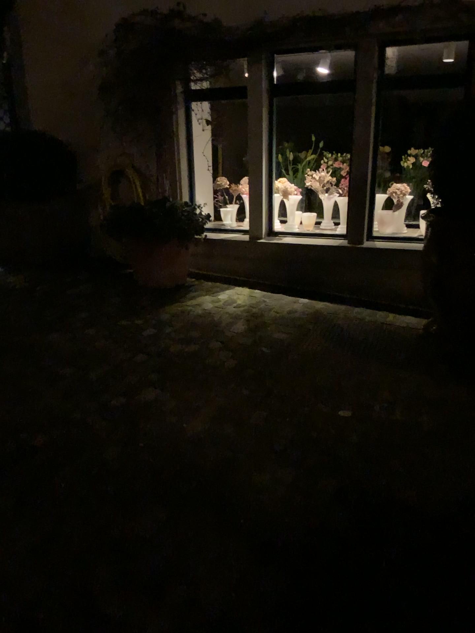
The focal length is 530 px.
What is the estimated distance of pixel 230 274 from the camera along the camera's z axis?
14.5ft

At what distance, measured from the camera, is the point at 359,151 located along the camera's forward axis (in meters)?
3.86

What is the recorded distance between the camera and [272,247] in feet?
14.1

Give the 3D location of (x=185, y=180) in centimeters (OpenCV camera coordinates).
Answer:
(-43, -110, 448)

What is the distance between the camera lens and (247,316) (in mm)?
3656

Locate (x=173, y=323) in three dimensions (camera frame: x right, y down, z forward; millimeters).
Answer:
(-420, 95, 3488)

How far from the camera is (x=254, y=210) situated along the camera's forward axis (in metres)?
4.32

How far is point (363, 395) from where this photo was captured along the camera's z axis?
267cm

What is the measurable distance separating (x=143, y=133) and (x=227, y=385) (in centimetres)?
250

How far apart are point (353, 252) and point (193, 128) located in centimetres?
154

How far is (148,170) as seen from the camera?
453 centimetres

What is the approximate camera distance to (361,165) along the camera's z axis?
3879 mm

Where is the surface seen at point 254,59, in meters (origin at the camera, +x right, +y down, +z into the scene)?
(0.14, -1.86, 3.91)

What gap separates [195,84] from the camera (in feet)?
12.8
